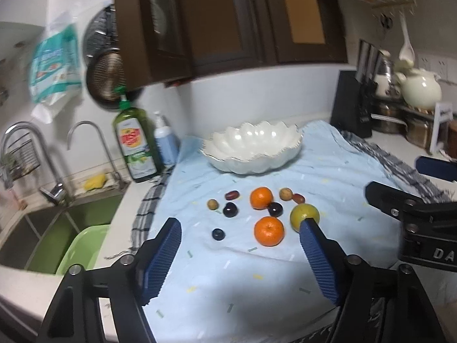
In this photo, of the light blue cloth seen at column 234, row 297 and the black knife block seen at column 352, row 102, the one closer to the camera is the light blue cloth.
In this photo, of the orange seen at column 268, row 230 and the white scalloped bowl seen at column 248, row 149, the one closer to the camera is the orange.
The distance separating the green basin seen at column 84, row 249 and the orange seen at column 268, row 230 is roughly 69.1 centimetres.
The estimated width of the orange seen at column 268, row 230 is 4.5 centimetres.
